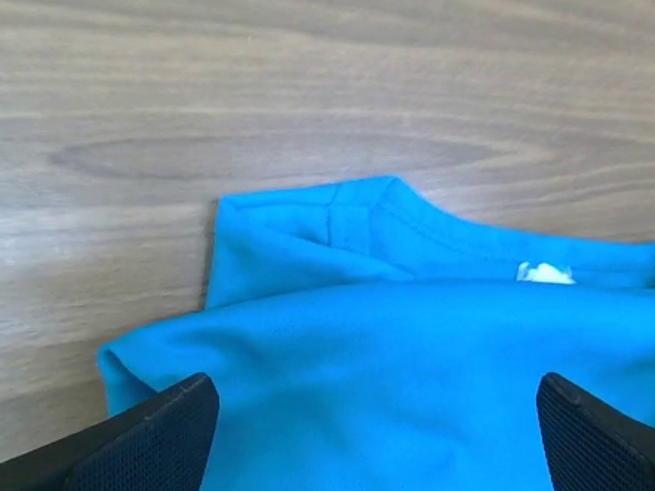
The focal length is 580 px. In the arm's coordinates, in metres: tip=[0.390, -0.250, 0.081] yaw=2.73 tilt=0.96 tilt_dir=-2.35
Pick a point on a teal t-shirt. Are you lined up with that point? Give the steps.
Teal t-shirt: pixel (375, 337)
Where the gripper would land, going straight down: (319, 373)
Error right in the image ≈ 0.018 m
Error up in the image ≈ 0.011 m
Image right, in the arm's axes = (cos(yaw), sin(yaw)) = (cos(2.73), sin(2.73)) = (-0.916, 0.400)
Image up, in the arm's axes = (-sin(yaw), cos(yaw)) = (-0.400, -0.916)
Move = error right · image right + error up · image up = 0.018 · (-0.916, 0.400) + 0.011 · (-0.400, -0.916) = (-0.021, -0.003) m
New position = tip + move = (0.390, -0.250) + (-0.021, -0.003) = (0.369, -0.253) m
Length of the move = √((-0.021)² + (-0.003)²) = 0.021 m
Lined up (within 0.02 m)? 0.021 ≥ 0.02, so no
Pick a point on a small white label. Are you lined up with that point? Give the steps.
Small white label: pixel (547, 275)
Where the gripper would land, going straight down: (319, 373)
Error right in the image ≈ 0.104 m
Error up in the image ≈ 0.034 m
Image right, in the arm's axes = (cos(yaw), sin(yaw)) = (cos(2.73), sin(2.73)) = (-0.916, 0.400)
Image up, in the arm's axes = (-sin(yaw), cos(yaw)) = (-0.400, -0.916)
Move = error right · image right + error up · image up = 0.104 · (-0.916, 0.400) + 0.034 · (-0.400, -0.916) = (-0.109, 0.010) m
New position = tip + move = (0.390, -0.250) + (-0.109, 0.010) = (0.281, -0.240) m
Length of the move = √((-0.109)² + 0.010²) = 0.109 m
Lined up (within 0.02 m)? 0.109 ≥ 0.02, so no
